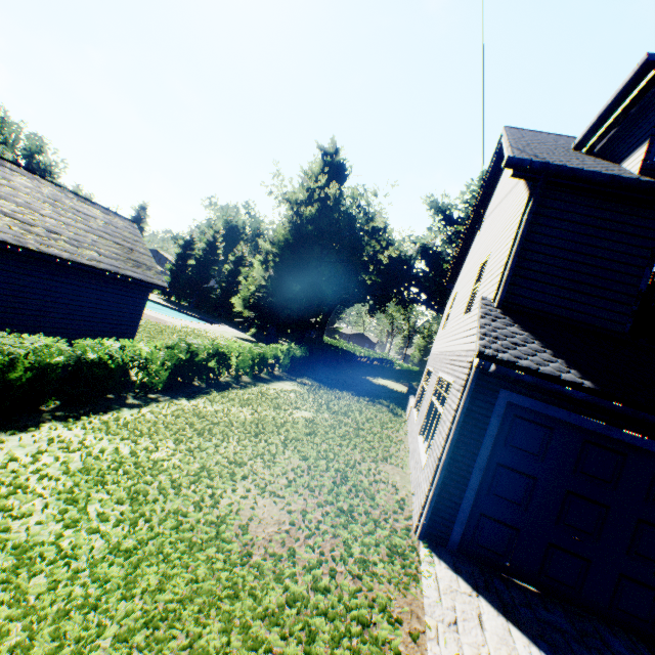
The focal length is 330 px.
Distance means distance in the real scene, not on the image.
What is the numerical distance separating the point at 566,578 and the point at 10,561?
788 centimetres

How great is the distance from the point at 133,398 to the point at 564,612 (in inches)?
429

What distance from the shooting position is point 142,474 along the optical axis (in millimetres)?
5918

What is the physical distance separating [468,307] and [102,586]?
8.90 meters

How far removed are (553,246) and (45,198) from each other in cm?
1441

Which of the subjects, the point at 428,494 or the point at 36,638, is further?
the point at 428,494

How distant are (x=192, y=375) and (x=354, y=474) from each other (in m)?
7.76

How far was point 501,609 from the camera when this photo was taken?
15.5 feet

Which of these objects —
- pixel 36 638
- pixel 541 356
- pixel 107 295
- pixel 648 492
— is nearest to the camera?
pixel 36 638

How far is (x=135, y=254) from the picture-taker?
44.5 feet

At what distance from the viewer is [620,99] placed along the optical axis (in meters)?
6.09

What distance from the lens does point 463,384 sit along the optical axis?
19.8 ft

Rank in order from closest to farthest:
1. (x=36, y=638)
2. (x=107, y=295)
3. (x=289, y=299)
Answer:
(x=36, y=638) → (x=107, y=295) → (x=289, y=299)

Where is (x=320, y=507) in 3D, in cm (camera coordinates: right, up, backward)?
(-12, -329, -600)

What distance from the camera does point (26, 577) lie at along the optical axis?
3.49 metres

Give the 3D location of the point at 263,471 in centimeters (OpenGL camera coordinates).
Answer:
(-137, -309, -704)

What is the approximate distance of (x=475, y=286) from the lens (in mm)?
8578

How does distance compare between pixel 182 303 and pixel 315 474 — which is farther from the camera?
pixel 182 303

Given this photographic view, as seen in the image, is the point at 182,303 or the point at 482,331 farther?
the point at 182,303

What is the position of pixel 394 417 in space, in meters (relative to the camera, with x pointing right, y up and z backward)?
(3.20, -4.28, -15.65)

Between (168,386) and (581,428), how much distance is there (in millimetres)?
11952

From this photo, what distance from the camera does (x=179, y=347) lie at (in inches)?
476

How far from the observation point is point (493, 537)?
5.71 meters
